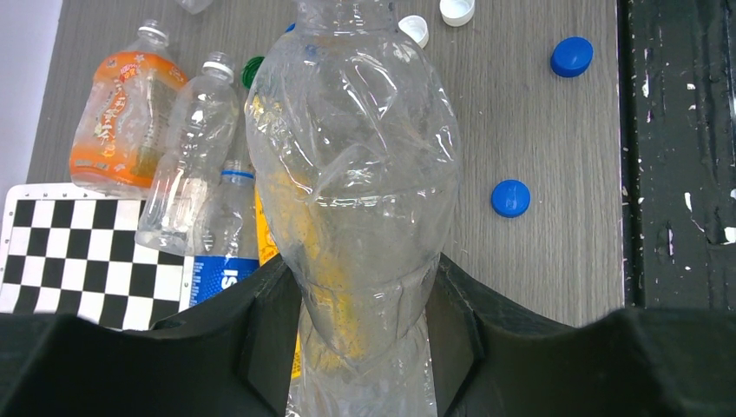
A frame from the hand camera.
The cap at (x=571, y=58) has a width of 30 mm.
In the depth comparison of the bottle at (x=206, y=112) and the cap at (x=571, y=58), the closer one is the cap.
